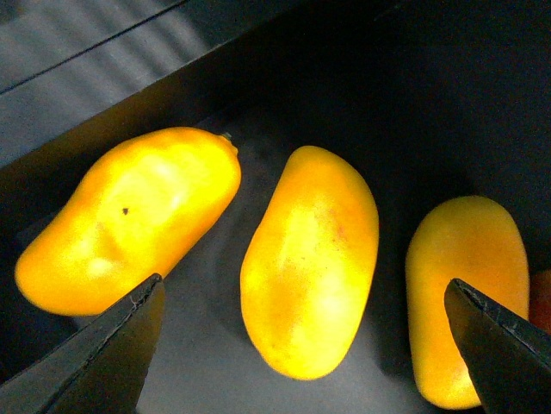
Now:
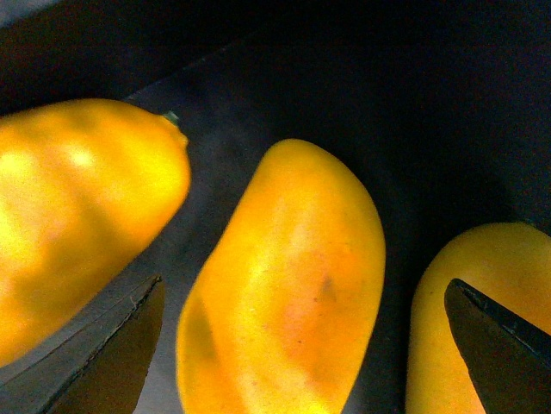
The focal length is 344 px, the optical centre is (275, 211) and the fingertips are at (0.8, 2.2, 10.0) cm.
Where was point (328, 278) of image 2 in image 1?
[340, 226]
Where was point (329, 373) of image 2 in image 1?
[347, 286]
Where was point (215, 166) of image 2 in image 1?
[254, 168]
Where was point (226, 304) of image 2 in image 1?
[275, 248]
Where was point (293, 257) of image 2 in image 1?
[316, 214]
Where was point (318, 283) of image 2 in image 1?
[334, 229]
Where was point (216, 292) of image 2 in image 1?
[267, 242]
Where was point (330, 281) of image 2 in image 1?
[342, 228]
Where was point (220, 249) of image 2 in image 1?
[267, 216]
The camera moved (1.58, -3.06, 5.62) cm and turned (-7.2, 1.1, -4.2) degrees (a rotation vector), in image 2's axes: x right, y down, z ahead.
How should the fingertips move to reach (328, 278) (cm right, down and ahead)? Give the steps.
Match in image 1: (340, 226)
Lens distortion: small
Without the rotation = (340, 226) rotated by (7.2, -1.1, 4.2) degrees = (334, 187)
Parallax in y = 187 - 278 = -91 px
Pixels from centre = 187 - 211 = -24 px
Depth = (focal length * move down - pixels from centre * move ahead) / parallax = (344 * (-3.06) - (-24) * 5.62) / (-91) = (-1052.64 - (-134.88)) / (-91) = -917.76 / (-91) = 10.1 cm
Right of the camera = (x - centre x) * depth / focal length = (328 - 275) * 10.1 / 344 = 1.6 cm
Down from the camera = (y - centre y) * depth / focal length = (278 - 211) * 10.1 / 344 = 2.0 cm
From the fingertips = (right, down, depth) - fingertips = (1.6, 2.0, 10.1) - (0.8, 2.2, 10.0) = (0.8, -0.2, 0.1) cm
Between the fingers? yes
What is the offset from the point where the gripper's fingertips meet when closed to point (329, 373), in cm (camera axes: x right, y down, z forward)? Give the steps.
Match in image 1: (347, 286)
Lens distortion: small
Without the rotation = (347, 286) rotated by (7.2, -1.1, 4.2) degrees = (335, 246)
Parallax in y = 246 - 373 = -127 px
Pixels from centre = 246 - 211 = 35 px
Depth = (focal length * move down - pixels from centre * move ahead) / parallax = (344 * (-3.06) - 35 * 5.62) / (-127) = (-1052.64 - 196.7) / (-127) = -1249.34 / (-127) = 9.8 cm
Right of the camera = (x - centre x) * depth / focal length = (329 - 275) * 9.8 / 344 = 1.5 cm
Down from the camera = (y - centre y) * depth / focal length = (373 - 211) * 9.8 / 344 = 4.6 cm
From the fingertips = (right, down, depth) - fingertips = (1.5, 4.6, 9.8) - (0.8, 2.2, 10.0) = (0.7, 2.4, -0.2) cm
Between the fingers? no
